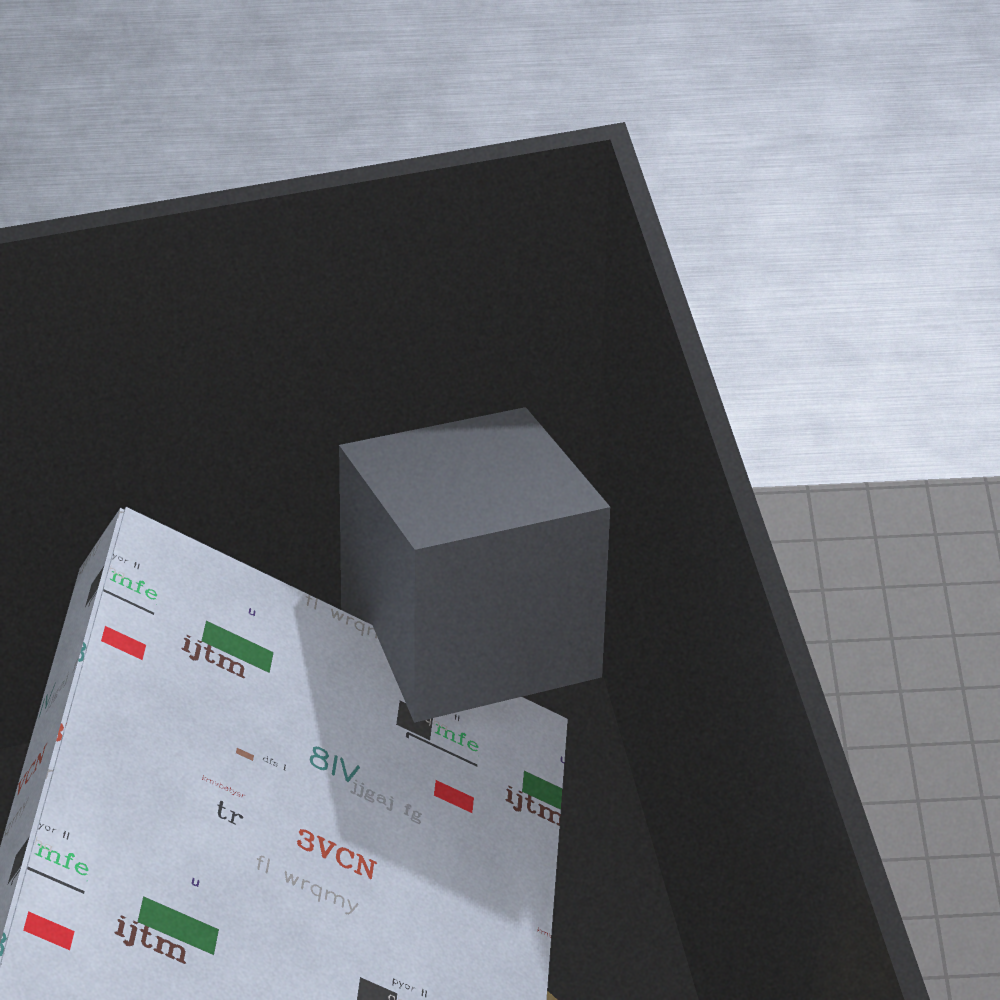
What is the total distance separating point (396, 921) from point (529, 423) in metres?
0.130

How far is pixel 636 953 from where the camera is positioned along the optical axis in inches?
30.93

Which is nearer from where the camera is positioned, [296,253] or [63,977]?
[63,977]

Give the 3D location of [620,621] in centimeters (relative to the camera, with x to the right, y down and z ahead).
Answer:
(3.4, 3.4, 79.0)

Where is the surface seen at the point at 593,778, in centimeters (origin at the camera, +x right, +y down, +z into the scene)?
(2.7, 8.2, 81.9)

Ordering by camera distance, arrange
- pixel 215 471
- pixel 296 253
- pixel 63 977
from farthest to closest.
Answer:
1. pixel 215 471
2. pixel 296 253
3. pixel 63 977

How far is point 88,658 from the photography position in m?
0.600

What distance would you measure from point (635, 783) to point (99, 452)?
0.195 m

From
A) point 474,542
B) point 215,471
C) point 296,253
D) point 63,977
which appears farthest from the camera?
point 215,471

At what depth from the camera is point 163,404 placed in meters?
0.715

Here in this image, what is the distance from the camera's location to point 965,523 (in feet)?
2.885

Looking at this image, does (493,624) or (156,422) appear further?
(156,422)

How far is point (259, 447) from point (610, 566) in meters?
0.112

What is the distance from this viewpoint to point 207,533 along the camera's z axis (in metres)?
0.764

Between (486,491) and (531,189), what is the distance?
0.087 m

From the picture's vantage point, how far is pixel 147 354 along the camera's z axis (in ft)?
2.290

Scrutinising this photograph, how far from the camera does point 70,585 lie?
769 millimetres

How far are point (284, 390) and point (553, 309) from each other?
0.072 m

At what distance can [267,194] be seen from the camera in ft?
2.176

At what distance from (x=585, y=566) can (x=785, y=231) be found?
1174 mm

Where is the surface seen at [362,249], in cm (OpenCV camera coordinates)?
(-3.4, -6.1, 68.5)

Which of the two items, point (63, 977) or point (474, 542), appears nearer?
point (63, 977)

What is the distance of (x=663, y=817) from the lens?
30.67 inches
